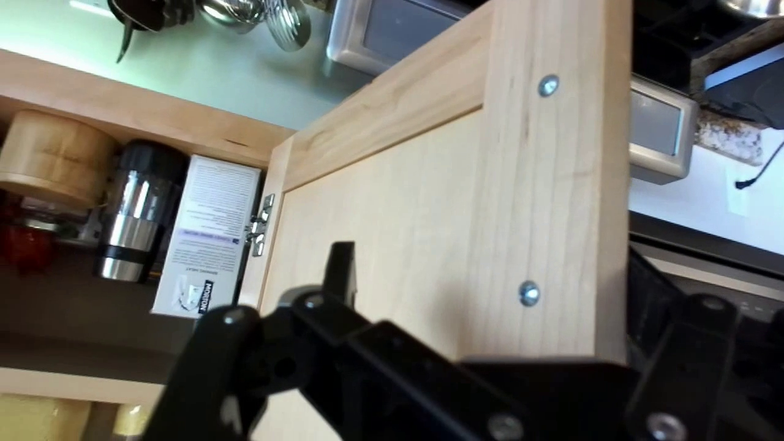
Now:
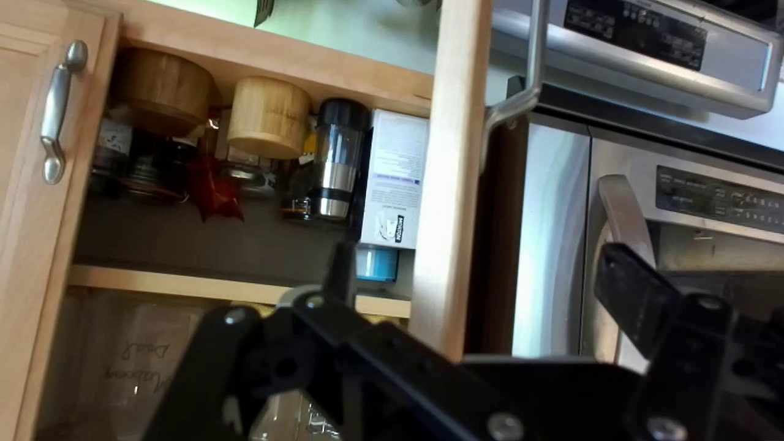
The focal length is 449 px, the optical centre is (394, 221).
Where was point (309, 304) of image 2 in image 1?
on the gripper
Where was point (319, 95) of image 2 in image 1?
[120, 136]
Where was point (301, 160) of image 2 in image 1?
hidden
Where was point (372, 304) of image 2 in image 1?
hidden
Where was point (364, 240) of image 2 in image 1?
[156, 310]
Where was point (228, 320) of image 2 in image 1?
on the gripper
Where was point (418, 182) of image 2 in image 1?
[237, 241]
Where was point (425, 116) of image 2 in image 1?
[251, 165]
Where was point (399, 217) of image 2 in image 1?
[207, 282]
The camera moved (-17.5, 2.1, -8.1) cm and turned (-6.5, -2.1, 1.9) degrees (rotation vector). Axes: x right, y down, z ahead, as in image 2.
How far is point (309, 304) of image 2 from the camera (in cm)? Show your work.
Match in image 1: it moves with the camera, so can't triangulate
Depth by eye: about 11.4 cm
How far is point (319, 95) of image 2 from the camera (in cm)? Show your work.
Match in image 1: (120, 136)
Lens distortion: small
With the camera's turn undone = (120, 136) rotated by (6.5, 2.1, -1.9) degrees = (132, 93)
Parallax in x = 132 - 319 = -187 px
Pixels from centre = 132 - 394 = -262 px
Depth = (focal length * move right - pixels from centre * move ahead) / parallax = (449 * (-17.5) - (-262) * (-8.1)) / (-187) = (-7857.5 - 2122.2) / (-187) = -9979.7 / (-187) = 53.4 cm
